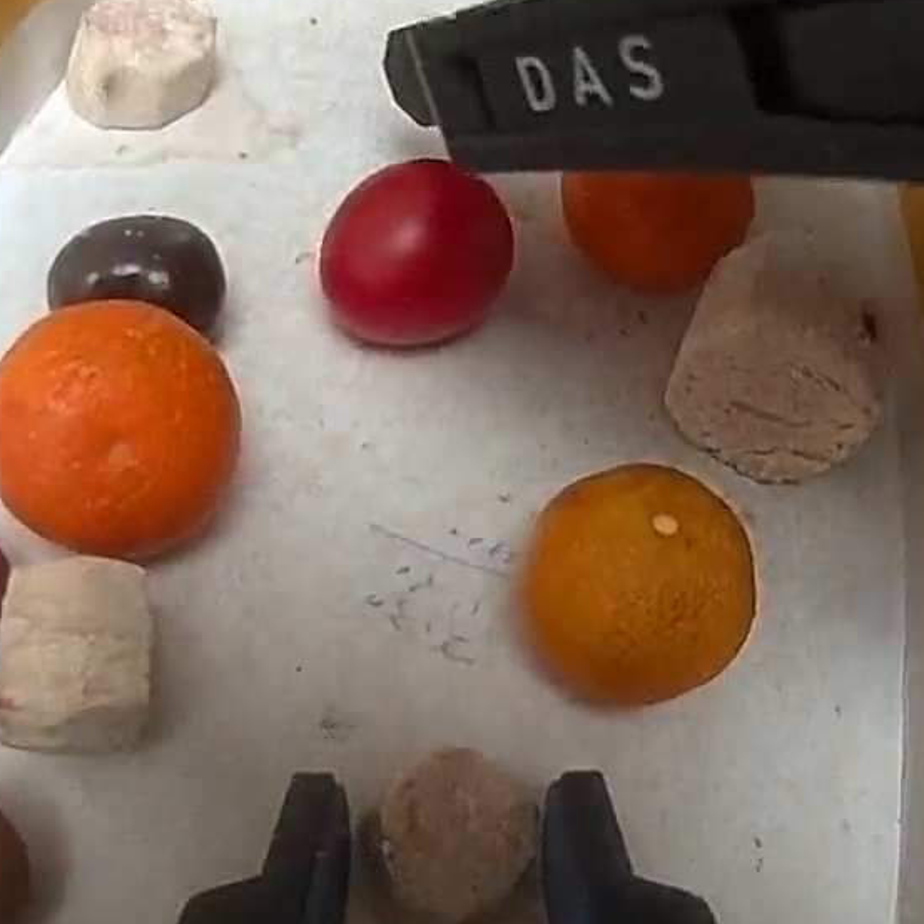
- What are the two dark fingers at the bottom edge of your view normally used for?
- Gripping and picking up objects
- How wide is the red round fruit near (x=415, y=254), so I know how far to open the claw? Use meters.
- It measures about 0.032 m.
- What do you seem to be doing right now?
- I seem to be picking up or placing a small brownish chunk that is between my gripper fingers.
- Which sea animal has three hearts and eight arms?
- An octopus
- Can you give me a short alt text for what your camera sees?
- Colourful round items and pale, stubby chunks lie scattered on a white surface beneath dark gripper parts.
